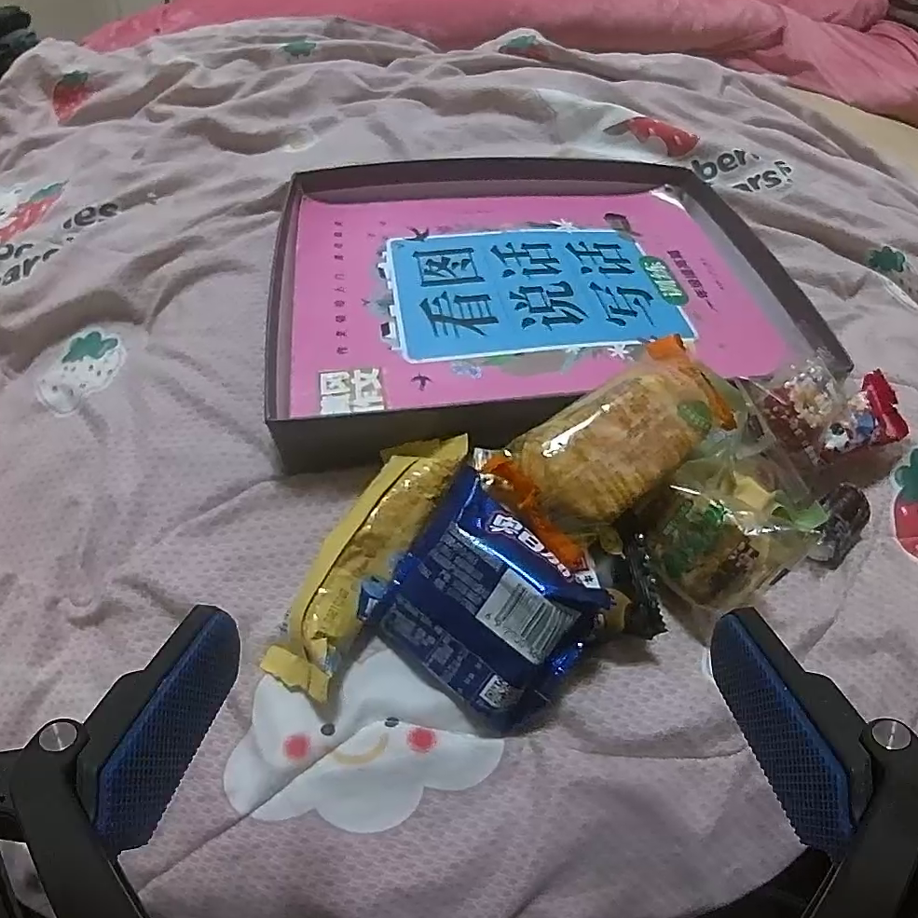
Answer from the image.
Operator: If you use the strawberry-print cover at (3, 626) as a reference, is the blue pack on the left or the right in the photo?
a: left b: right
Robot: b
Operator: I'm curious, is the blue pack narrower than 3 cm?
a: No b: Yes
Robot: a
